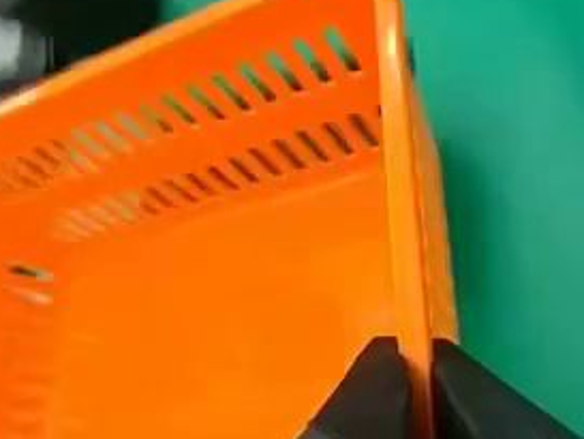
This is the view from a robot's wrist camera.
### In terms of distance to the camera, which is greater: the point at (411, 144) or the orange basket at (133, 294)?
The orange basket at (133, 294).

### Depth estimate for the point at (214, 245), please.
19.7 centimetres.

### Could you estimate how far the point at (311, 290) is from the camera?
17.6 centimetres.

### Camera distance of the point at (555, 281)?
28.8 centimetres.

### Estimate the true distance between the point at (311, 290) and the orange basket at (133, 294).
5.9 centimetres.

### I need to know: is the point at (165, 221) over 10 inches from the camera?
No.

